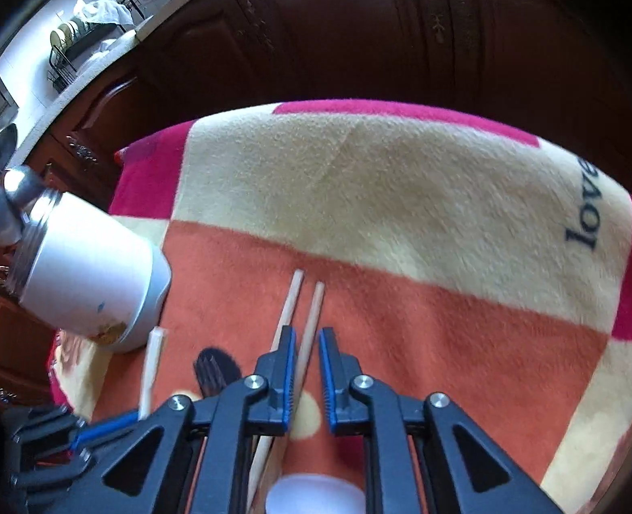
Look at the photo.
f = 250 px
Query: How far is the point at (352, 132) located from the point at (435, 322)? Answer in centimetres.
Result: 10.5 centimetres.
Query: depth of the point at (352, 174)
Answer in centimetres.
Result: 12.4 centimetres.
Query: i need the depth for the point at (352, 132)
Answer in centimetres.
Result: 12.0 centimetres.
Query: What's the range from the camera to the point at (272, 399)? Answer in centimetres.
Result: 7.1 centimetres.
